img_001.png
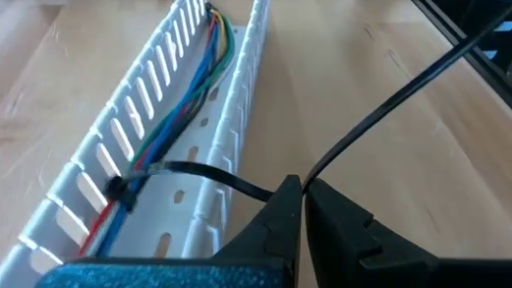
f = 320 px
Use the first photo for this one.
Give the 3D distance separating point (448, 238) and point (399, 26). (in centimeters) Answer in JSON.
{"answer_cm": 19.8}
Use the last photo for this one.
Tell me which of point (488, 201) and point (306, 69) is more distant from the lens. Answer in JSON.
{"answer": "point (306, 69)"}
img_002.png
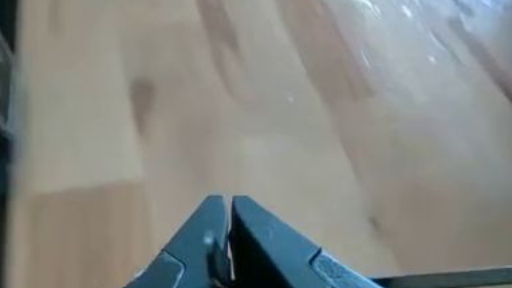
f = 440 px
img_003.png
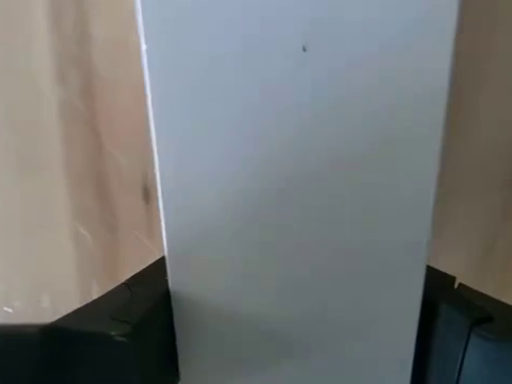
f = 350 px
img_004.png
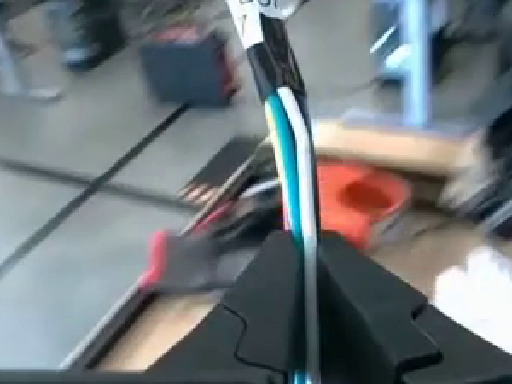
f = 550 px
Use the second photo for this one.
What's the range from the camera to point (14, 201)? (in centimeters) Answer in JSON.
{"answer_cm": 15.9}
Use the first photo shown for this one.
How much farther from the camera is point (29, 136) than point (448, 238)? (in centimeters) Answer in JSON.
{"answer_cm": 3.8}
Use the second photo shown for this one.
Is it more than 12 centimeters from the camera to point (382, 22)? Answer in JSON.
{"answer": true}
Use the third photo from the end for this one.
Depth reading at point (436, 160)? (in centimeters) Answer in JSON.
{"answer_cm": 20.0}
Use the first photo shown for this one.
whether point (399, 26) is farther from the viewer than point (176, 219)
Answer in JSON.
{"answer": true}
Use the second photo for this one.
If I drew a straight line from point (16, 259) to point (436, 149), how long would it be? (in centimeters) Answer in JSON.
{"answer_cm": 17.8}
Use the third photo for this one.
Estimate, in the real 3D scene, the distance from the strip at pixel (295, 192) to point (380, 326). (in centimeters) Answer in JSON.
{"answer_cm": 3.4}
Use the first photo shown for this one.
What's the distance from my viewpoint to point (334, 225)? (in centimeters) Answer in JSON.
{"answer_cm": 7.0}
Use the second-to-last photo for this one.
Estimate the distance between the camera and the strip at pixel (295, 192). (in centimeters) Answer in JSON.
{"answer_cm": 6.3}
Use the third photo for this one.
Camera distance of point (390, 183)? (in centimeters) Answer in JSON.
{"answer_cm": 6.3}
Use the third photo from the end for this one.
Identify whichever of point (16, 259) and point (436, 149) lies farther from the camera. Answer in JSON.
{"answer": "point (436, 149)"}
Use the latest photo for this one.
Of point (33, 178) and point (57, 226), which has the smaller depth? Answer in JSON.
{"answer": "point (57, 226)"}
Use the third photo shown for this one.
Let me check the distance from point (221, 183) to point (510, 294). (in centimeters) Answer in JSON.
{"answer_cm": 12.6}
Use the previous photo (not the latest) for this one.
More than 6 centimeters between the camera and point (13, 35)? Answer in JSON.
{"answer": true}
